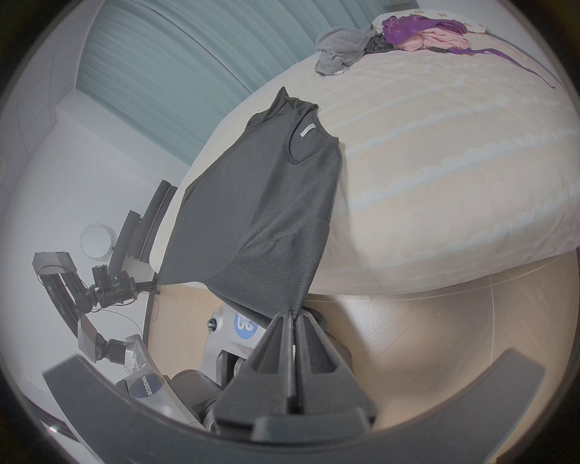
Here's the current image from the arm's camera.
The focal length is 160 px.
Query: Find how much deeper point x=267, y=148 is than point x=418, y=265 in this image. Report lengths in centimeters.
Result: That's about 16.5 centimetres.
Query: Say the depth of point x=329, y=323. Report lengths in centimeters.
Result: Close to 48.9 centimetres.
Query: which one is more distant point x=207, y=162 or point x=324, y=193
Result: Point x=207, y=162 is deeper.
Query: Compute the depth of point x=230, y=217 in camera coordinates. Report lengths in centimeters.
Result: Estimated at 27.0 centimetres.
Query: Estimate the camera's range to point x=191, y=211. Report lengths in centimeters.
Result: 44.1 centimetres from the camera.
